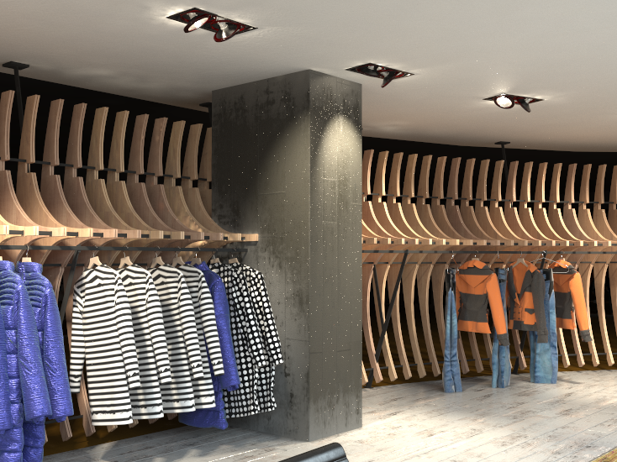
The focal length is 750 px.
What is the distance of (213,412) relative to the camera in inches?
214

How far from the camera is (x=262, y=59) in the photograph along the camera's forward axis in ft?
17.5

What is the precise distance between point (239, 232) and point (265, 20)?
6.76 feet

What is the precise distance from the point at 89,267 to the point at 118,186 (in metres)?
1.09

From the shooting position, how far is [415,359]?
8.05m

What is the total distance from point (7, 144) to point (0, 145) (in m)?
0.06

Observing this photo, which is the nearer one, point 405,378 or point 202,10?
point 202,10

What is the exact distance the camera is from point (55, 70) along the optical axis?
18.7ft

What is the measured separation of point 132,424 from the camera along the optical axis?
224 inches

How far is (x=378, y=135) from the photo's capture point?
28.2 ft

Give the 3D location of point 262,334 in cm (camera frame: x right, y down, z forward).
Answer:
(-34, 78, 558)

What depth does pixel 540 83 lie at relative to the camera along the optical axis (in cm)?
599

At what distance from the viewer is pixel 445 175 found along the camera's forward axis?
13847 millimetres

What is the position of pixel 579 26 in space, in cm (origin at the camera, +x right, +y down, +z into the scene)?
(166, -125, 452)

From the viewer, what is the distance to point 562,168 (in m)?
12.6

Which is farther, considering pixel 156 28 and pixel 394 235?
pixel 394 235

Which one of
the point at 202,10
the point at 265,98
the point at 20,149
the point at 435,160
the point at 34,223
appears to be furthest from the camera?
the point at 435,160

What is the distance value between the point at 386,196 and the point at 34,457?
48.7 ft

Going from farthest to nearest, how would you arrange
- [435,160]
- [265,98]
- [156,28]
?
[435,160] → [265,98] → [156,28]

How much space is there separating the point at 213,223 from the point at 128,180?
0.77 metres

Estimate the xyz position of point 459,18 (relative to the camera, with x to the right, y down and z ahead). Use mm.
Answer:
(893, -1254, 4398)

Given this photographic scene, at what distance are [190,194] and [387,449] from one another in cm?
272

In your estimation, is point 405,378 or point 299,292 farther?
point 405,378
